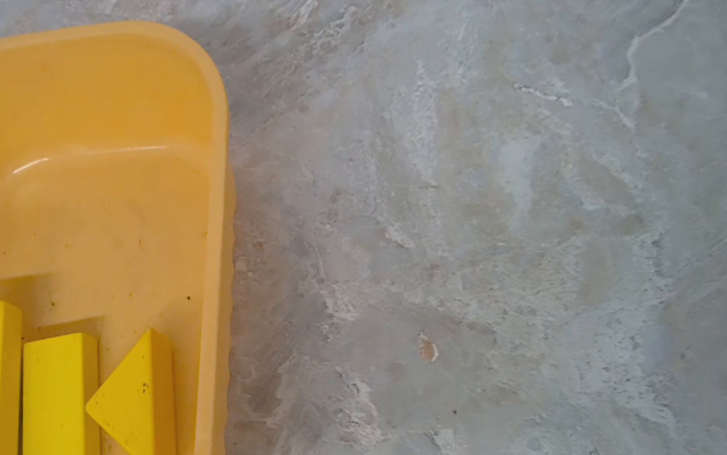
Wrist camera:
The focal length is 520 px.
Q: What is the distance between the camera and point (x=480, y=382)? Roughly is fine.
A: 22 cm
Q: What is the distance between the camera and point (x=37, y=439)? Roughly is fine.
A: 20 cm
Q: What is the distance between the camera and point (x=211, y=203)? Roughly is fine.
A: 19 cm
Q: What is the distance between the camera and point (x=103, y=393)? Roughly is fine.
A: 19 cm
